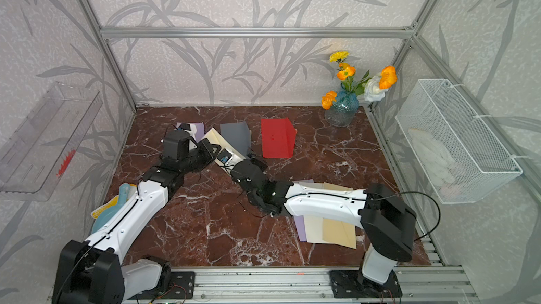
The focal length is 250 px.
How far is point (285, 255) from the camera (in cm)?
80.9
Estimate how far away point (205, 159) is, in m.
0.732
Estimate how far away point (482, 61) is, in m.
0.716
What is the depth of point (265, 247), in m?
0.823
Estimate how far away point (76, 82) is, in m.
0.868
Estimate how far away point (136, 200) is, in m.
0.519
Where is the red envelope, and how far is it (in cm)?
(278, 135), 112.3 cm
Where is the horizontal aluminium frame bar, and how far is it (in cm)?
(107, 34), 95.0 cm
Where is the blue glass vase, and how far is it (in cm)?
(342, 111), 107.5 cm
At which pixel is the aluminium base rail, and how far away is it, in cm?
(422, 285), 76.5 cm
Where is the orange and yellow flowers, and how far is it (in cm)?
(374, 88), 82.9 cm
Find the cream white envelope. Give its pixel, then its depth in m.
(313, 223), 0.865 m
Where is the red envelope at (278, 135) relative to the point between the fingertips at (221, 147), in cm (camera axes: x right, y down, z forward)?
23.1, -3.2, 29.9
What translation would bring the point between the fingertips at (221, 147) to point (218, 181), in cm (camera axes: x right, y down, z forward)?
-2.2, 14.2, 15.3
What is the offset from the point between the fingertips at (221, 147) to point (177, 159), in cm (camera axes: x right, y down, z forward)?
-9.2, 1.3, -19.9
